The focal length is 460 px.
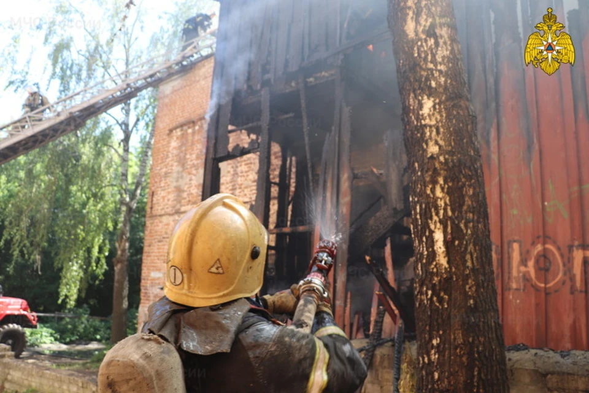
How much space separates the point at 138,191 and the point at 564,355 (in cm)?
1284

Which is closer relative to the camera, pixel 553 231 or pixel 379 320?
pixel 553 231

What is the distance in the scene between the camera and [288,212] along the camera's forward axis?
867 centimetres

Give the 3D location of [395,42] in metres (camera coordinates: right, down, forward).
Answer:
(0.60, -0.92, 2.77)

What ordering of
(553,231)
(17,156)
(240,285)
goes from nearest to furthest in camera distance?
(240,285) < (553,231) < (17,156)

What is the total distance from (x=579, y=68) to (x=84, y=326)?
17583 mm

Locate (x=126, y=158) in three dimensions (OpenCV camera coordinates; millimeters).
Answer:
(-5245, -1179, 14516)

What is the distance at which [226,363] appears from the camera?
1.75m

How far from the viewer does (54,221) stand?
15.6 metres

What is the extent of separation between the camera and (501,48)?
5.16m

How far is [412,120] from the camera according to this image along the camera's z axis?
2.57 meters

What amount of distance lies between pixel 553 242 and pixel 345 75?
342cm

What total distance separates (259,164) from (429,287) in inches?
199

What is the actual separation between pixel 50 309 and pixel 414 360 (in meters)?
19.5

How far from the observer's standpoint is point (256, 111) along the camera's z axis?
8023mm

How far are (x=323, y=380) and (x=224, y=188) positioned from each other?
9562 millimetres

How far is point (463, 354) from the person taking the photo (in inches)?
86.4

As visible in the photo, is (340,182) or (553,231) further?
(340,182)

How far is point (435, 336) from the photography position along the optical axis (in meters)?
2.28

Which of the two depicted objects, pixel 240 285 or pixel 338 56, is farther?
pixel 338 56

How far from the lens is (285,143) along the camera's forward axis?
8664 mm

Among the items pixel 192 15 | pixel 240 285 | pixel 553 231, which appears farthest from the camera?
pixel 192 15

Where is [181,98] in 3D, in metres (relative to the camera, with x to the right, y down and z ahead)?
(-3.22, -2.78, 13.21)
